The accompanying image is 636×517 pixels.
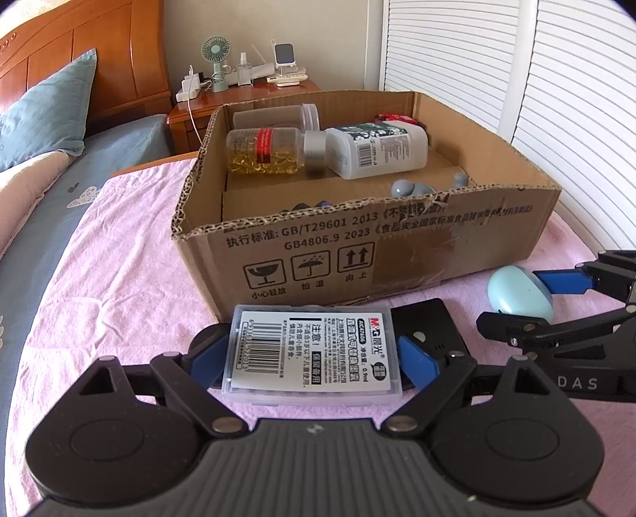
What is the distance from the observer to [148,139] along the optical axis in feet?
2.16

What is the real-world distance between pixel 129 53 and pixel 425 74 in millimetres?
1004

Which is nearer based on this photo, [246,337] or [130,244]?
[246,337]

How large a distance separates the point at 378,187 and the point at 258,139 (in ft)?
0.38

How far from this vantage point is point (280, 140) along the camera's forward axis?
0.25 m

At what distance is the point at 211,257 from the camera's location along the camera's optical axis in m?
0.14

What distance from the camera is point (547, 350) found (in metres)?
0.10

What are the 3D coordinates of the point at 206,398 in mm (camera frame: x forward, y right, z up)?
(69, -29, -35)

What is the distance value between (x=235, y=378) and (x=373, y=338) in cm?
7.1

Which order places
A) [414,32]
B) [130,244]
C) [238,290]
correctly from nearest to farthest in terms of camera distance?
[238,290], [130,244], [414,32]

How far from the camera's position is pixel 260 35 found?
883 millimetres

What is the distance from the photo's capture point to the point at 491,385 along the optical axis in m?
0.08

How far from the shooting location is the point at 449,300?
191 mm

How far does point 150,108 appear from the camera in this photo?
0.80 metres

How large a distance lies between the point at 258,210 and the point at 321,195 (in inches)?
2.16

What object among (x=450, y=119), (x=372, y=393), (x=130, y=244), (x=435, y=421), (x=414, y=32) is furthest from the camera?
(x=414, y=32)

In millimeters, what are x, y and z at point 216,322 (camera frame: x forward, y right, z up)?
(183, -64, -36)

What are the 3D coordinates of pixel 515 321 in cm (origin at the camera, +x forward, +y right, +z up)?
(13.8, 11.4, -3.1)

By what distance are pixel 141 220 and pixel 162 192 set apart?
50 millimetres

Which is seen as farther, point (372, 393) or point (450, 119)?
point (450, 119)

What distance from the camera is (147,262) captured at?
224 millimetres

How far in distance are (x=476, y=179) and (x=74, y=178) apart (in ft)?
2.74

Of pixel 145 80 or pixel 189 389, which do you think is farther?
pixel 145 80
